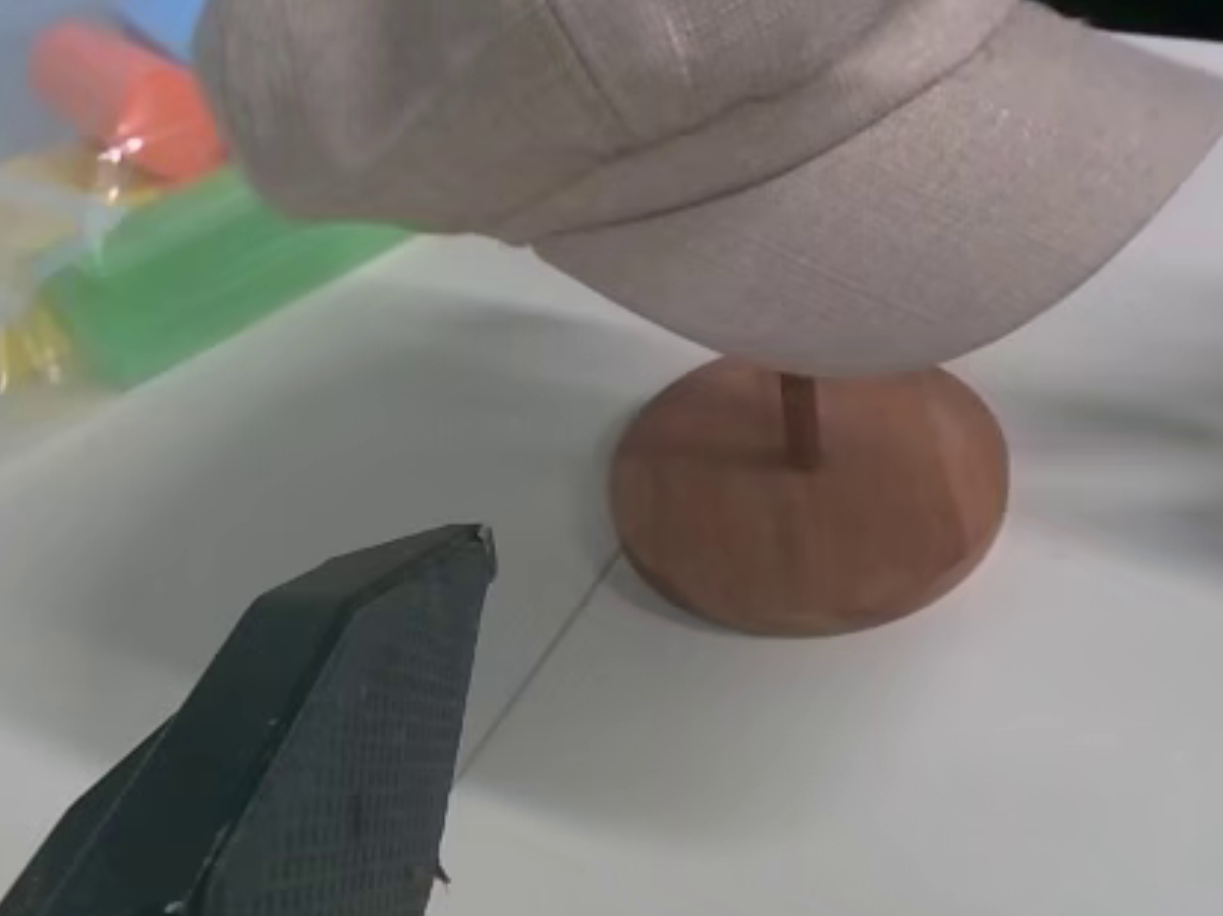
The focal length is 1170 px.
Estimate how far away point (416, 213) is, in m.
0.240
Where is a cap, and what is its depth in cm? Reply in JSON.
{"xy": [694, 25], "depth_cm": 19.8}
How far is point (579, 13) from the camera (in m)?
0.193
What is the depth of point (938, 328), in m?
0.247
